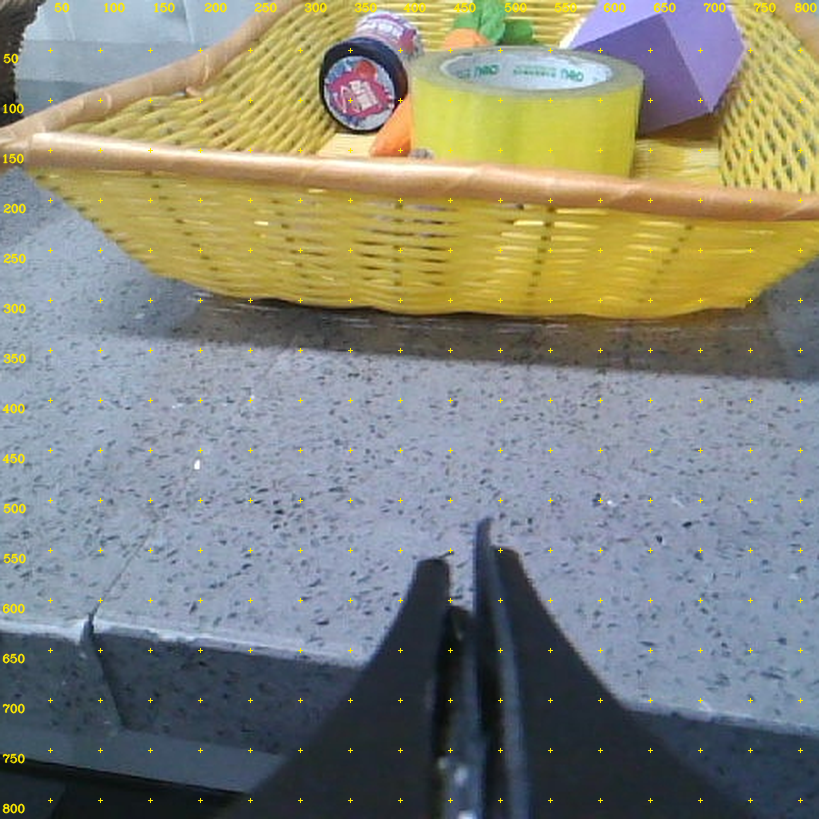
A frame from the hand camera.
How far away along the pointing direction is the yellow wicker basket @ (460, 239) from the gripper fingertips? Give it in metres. About 0.17 m.
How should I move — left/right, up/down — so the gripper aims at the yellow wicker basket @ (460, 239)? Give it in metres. Left 0.00 m, up 0.02 m.
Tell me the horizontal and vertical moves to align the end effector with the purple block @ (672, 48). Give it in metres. Right 0.10 m, up 0.08 m.
